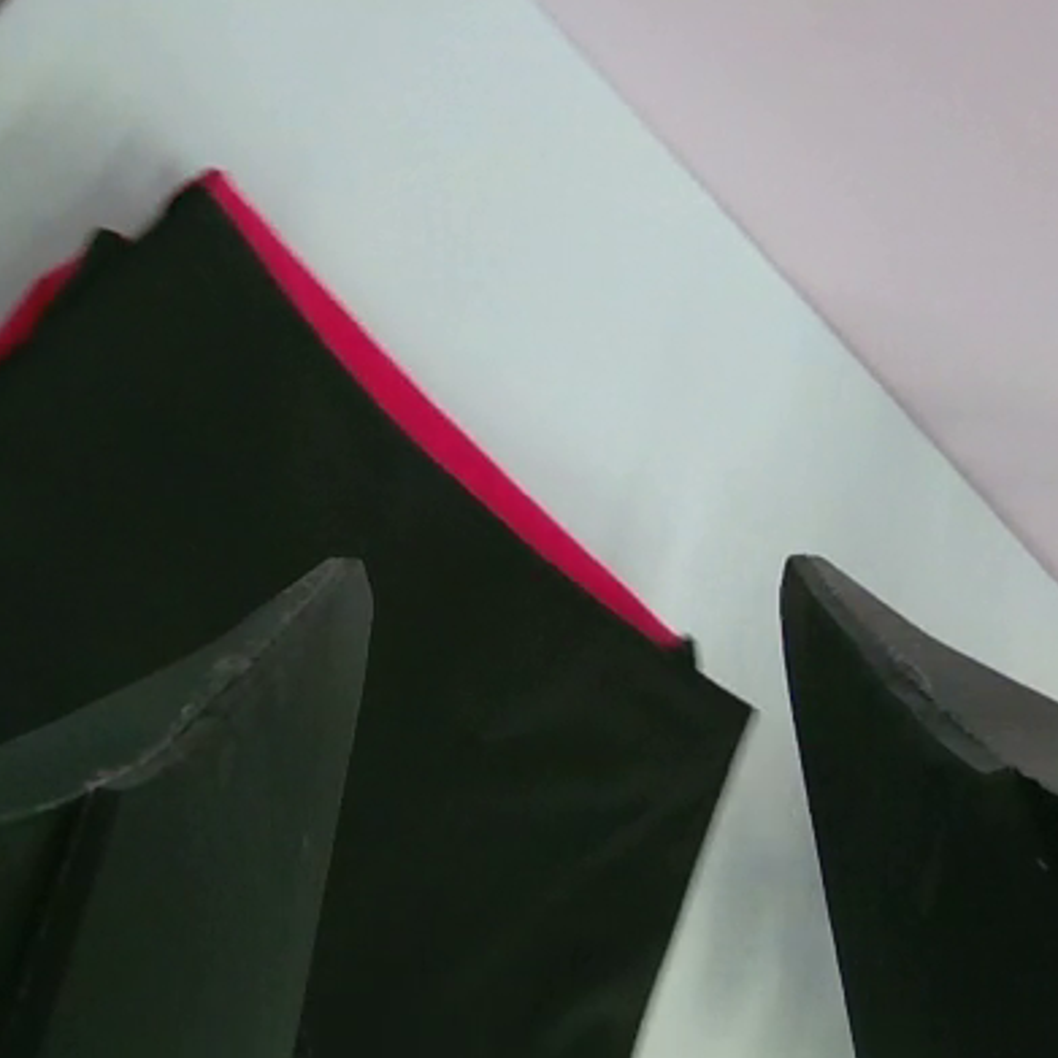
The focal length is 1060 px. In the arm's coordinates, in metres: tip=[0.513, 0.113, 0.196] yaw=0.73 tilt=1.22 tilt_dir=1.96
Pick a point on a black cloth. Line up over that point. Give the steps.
Black cloth: at (169, 458)
Going straight down, the gripper lands at: (166, 629)
Gap right in the image ~ -0.003 m
Gap up in the image ~ 0.042 m
Image right, in the arm's axes = (cos(yaw), sin(yaw)) = (cos(0.73), sin(0.73)) = (0.745, 0.667)
Image up, in the arm's axes = (-sin(yaw), cos(yaw)) = (-0.667, 0.745)
Move = gap right * image right + gap up * image up = -0.003 * (0.745, 0.667) + 0.042 * (-0.667, 0.745) = (-0.030, 0.029) m
Goal = tip + move = (0.513, 0.113) + (-0.030, 0.029) = (0.483, 0.142) m
Length of the move = sqrt((-0.030)**2 + 0.029**2) = 0.042 m
Lined up before the move (within 0.02 m)? 0.042 >= 0.02, so no
